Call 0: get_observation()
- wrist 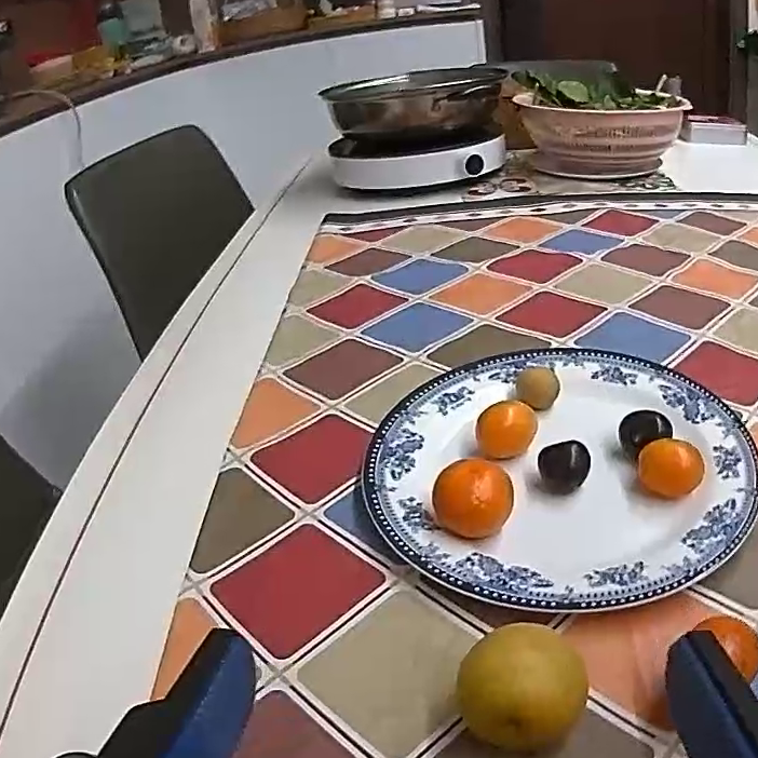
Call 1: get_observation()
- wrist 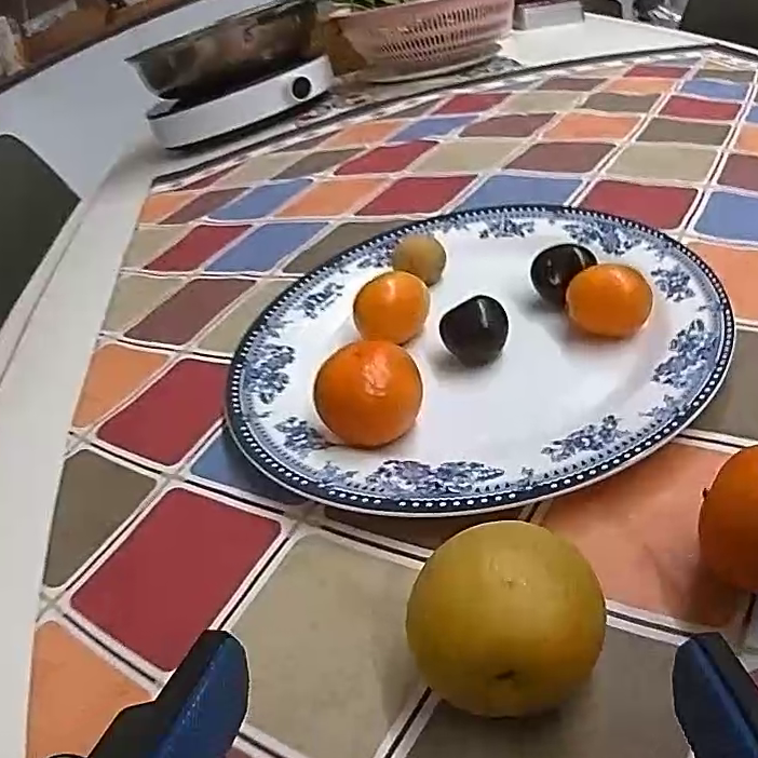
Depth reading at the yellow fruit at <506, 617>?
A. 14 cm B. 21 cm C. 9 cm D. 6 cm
A
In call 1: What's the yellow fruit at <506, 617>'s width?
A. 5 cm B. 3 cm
A
